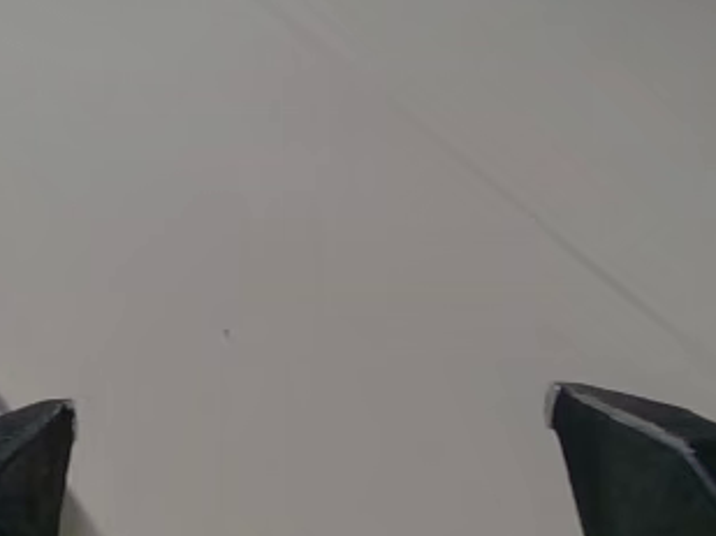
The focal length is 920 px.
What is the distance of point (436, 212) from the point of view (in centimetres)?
28.5

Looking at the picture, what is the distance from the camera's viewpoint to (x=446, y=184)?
0.294m

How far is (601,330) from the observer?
0.254 meters

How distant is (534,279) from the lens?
0.874 feet

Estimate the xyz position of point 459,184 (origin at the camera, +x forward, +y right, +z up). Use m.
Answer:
(0.294, 0.031, 0.026)

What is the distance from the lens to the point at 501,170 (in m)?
0.299

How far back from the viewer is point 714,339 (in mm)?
254

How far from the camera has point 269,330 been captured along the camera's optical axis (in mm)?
247

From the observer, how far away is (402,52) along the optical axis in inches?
13.52

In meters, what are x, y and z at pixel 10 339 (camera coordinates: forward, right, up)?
(0.237, -0.094, -0.019)

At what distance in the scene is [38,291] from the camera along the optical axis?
0.252m

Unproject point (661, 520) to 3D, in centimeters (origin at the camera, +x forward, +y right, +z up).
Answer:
(8.1, 2.6, -2.2)
